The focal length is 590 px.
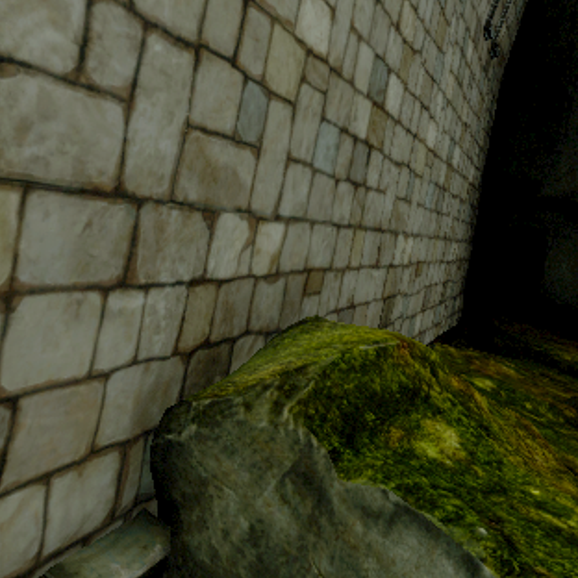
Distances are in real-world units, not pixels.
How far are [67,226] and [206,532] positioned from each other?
134 centimetres

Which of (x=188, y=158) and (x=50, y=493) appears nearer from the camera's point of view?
(x=50, y=493)

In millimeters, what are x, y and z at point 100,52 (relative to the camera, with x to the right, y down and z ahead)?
(-661, -828, 1923)

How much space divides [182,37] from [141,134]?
18.1 inches

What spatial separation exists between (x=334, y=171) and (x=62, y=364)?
2707 millimetres

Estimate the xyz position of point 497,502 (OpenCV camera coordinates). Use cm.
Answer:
(68, 69, 218)

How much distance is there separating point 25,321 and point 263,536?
3.84ft

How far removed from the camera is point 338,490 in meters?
2.15

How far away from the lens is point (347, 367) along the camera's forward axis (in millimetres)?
2709

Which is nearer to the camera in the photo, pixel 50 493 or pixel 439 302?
pixel 50 493

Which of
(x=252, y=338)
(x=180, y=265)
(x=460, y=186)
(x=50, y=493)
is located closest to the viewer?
(x=50, y=493)

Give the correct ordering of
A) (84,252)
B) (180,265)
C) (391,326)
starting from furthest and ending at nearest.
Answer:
(391,326) → (180,265) → (84,252)

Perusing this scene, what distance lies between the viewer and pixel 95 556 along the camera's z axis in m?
2.57

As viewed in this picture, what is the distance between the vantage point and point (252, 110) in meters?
3.00

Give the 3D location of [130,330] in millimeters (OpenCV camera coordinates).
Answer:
(-683, 163, 2506)

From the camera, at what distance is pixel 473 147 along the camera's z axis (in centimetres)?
1021

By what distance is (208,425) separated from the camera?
2.57m

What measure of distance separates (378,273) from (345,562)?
425cm

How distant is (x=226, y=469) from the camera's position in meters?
2.47

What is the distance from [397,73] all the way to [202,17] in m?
3.21

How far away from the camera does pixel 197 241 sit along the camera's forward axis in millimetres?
2817

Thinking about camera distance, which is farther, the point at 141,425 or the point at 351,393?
the point at 141,425

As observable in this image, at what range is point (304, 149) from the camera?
373 centimetres
